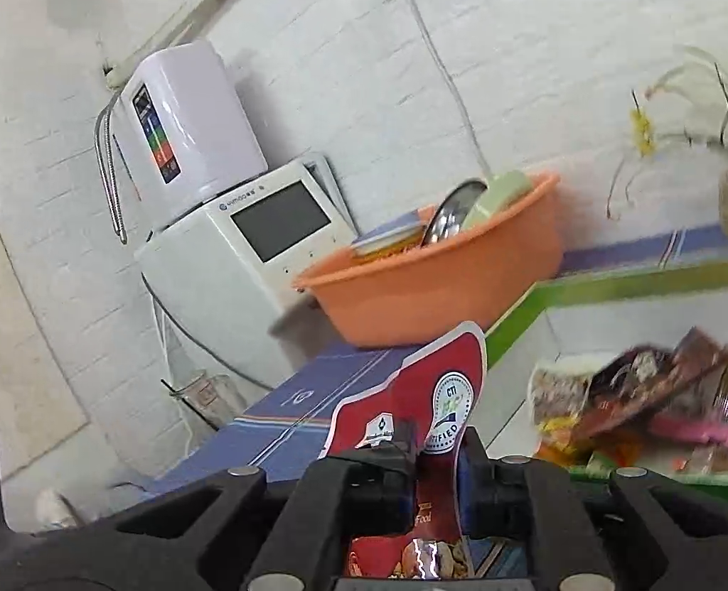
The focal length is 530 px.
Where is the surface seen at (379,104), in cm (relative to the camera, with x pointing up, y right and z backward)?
(29.8, 1.8, -79.4)

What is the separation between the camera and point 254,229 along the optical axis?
82.7cm

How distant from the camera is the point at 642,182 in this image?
579 millimetres

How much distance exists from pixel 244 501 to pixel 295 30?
0.901 meters

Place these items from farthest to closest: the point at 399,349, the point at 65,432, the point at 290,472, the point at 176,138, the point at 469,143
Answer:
the point at 65,432 > the point at 176,138 > the point at 469,143 > the point at 399,349 > the point at 290,472

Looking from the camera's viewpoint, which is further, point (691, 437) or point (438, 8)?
point (438, 8)

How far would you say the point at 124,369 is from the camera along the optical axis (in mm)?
1109

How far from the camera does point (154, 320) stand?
46.09 inches

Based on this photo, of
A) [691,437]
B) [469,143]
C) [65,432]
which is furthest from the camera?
[65,432]

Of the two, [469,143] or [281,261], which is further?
[281,261]

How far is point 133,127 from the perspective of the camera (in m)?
0.887

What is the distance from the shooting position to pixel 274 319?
81.9cm

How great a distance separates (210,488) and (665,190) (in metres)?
0.637

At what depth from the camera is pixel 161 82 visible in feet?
2.592

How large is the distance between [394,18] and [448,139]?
7.88 inches

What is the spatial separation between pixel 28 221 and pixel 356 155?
744 millimetres

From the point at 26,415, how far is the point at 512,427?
101.6 centimetres

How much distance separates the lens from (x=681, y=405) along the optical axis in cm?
24.9

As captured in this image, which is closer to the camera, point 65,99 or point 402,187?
point 402,187

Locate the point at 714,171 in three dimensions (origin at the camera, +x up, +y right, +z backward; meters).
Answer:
(0.149, 0.403, -0.509)

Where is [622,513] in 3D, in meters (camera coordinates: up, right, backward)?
(-0.035, 0.040, -0.072)

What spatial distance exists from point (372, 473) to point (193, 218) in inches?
31.81

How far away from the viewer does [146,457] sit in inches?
43.32
